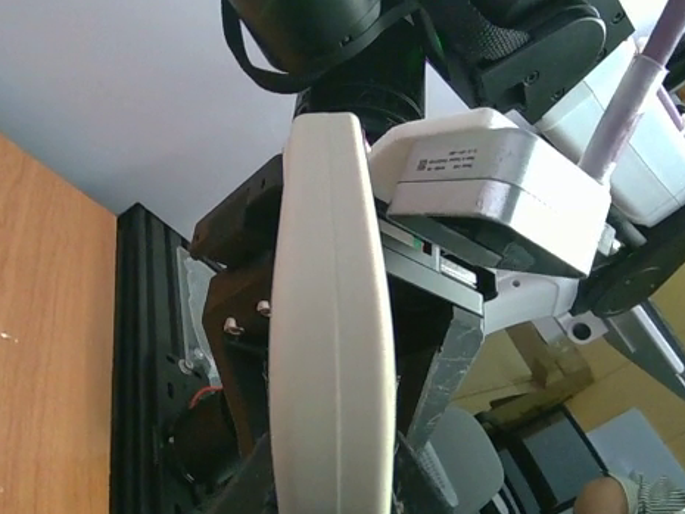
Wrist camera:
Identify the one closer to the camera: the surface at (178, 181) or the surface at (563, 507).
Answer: the surface at (178, 181)
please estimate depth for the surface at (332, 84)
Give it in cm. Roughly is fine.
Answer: 23 centimeters
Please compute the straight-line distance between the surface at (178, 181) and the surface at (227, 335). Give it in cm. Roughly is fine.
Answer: 50 centimeters
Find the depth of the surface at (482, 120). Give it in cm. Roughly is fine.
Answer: 15 centimeters
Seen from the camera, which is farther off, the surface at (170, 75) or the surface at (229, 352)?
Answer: the surface at (170, 75)
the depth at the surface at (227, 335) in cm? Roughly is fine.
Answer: 19 centimeters
